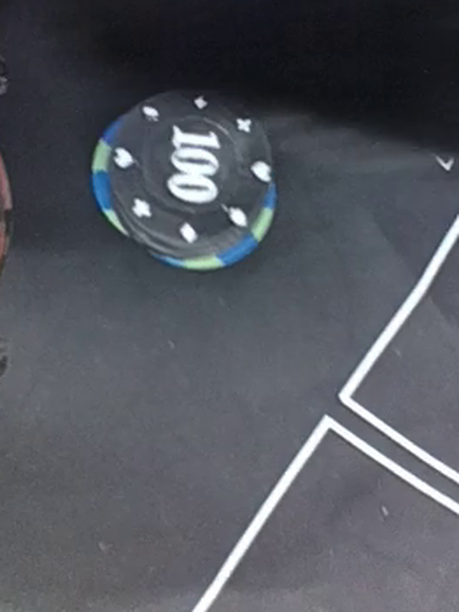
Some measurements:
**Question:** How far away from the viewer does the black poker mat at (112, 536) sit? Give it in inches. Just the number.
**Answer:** 5.7

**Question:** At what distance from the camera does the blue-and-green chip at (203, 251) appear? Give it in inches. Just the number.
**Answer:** 5.4

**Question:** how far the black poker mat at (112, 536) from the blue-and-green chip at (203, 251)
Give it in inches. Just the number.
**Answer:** 3.0

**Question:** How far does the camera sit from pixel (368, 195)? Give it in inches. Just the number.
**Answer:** 6.6

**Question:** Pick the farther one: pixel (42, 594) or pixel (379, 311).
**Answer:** pixel (379, 311)

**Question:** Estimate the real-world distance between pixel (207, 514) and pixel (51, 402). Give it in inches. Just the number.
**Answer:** 1.9

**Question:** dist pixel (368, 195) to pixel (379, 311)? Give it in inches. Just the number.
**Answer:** 1.3

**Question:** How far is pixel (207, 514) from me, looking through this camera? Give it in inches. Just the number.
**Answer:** 6.0

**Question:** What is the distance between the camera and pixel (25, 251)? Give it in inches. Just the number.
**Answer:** 5.9

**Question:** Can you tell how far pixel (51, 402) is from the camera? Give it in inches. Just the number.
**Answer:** 5.9

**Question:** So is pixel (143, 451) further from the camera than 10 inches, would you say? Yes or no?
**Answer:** no

